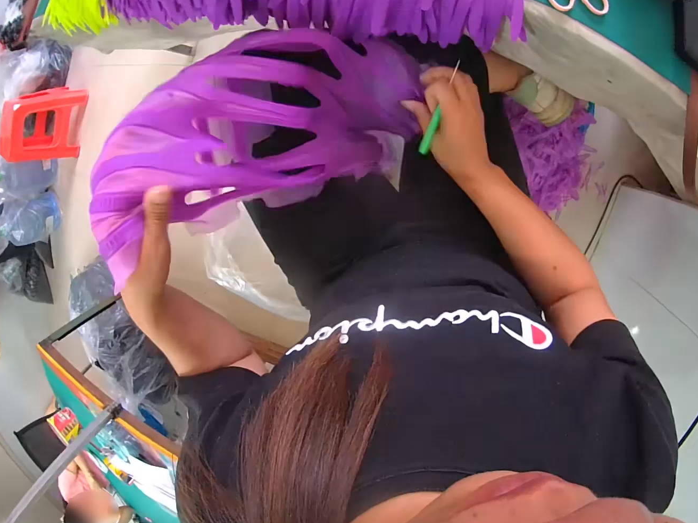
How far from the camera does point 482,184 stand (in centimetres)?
33.6

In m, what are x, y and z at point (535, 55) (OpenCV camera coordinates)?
(0.203, -0.235, 0.269)

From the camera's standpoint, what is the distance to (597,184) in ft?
2.727

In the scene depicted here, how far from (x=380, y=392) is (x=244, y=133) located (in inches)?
11.18

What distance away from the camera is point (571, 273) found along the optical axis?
0.324m

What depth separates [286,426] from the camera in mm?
191

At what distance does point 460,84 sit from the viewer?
301 mm

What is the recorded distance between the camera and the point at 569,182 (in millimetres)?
820

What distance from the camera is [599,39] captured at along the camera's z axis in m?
0.182

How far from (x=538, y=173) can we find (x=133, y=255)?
0.865 metres

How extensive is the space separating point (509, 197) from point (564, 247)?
92mm

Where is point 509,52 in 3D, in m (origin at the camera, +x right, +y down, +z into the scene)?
(0.191, -0.260, 0.306)

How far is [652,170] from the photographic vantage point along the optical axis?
64.5 cm

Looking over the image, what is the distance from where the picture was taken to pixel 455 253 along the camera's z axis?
388mm

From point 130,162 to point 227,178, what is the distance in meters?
0.095

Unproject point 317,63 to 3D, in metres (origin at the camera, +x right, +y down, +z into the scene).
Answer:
(-0.037, -0.205, 0.295)

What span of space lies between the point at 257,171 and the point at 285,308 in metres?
0.490
